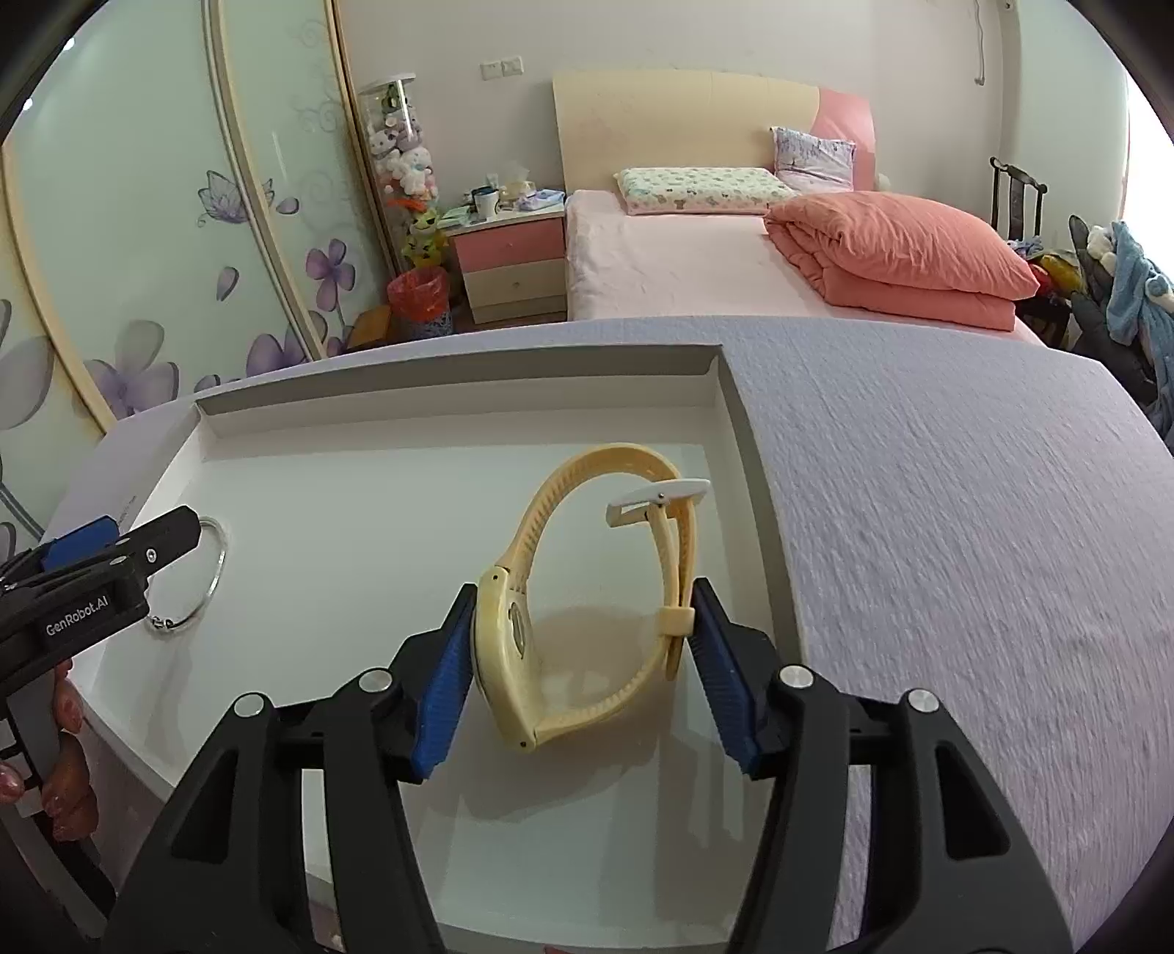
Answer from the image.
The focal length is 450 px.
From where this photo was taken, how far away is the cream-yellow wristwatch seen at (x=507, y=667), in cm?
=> 9.3 cm.
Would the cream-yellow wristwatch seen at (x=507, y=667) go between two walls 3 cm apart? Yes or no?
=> No.
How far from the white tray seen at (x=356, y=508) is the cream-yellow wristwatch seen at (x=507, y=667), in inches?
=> 5.0 in.
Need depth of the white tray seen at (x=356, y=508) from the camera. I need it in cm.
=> 18.3 cm.
